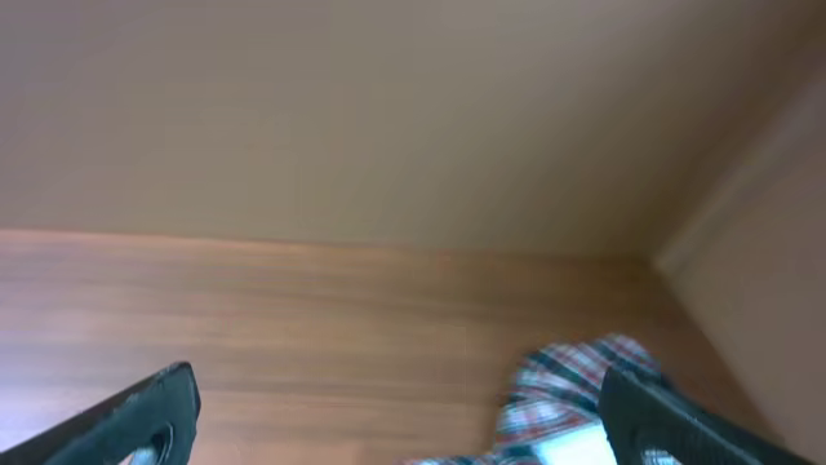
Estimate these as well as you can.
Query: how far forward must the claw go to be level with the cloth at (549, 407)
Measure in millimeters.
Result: 232
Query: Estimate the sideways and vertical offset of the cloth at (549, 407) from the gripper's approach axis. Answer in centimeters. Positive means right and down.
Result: 14, 26
